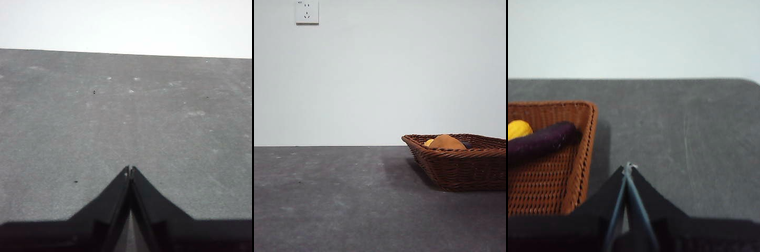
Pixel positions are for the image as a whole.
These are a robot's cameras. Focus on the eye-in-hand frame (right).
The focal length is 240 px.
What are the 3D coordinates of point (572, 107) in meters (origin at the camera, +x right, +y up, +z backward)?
(-0.112, 0.033, -0.433)

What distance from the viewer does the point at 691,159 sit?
410 mm

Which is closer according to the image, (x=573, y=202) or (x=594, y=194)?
(x=594, y=194)

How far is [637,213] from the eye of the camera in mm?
93

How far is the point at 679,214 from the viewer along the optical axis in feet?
0.266

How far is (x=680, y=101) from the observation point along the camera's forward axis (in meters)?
0.602

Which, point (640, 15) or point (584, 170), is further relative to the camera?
point (640, 15)

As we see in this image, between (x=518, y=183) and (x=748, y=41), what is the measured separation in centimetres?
69.2

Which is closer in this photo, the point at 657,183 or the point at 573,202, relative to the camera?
the point at 573,202

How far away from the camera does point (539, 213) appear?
0.946 feet

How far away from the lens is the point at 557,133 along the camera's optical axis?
0.373 meters

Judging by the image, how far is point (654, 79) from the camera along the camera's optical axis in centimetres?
74.2

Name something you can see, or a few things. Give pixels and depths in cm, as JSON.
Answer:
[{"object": "eggplant", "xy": [531, 143], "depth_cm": 33.7}, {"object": "basket", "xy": [585, 152], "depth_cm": 31.0}, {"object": "corn cob", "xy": [510, 134], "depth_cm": 35.3}]

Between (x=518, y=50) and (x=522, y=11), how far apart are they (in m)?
0.107

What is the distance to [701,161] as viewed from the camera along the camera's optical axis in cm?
40.4

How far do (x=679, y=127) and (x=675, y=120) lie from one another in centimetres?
2.8

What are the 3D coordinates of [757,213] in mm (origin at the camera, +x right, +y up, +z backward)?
(162, -116, -316)

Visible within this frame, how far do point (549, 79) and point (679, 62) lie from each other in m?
0.395
